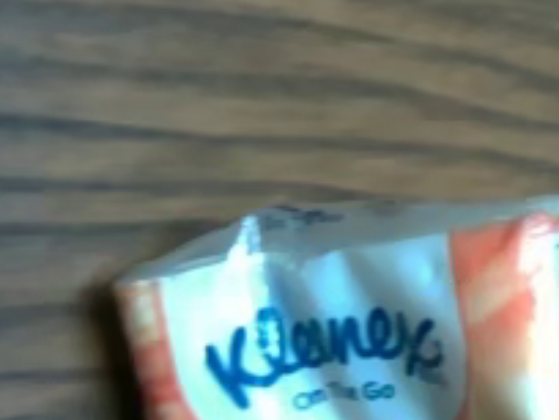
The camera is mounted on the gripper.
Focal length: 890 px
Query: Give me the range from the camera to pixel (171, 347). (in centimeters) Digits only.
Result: 10.3
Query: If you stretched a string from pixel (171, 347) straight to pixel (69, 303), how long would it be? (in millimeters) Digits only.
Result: 17
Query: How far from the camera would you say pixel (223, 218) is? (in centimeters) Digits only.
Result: 12.7
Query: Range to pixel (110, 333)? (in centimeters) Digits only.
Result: 11.6
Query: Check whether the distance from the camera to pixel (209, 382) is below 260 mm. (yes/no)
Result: Yes
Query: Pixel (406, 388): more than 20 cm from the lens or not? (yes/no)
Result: No
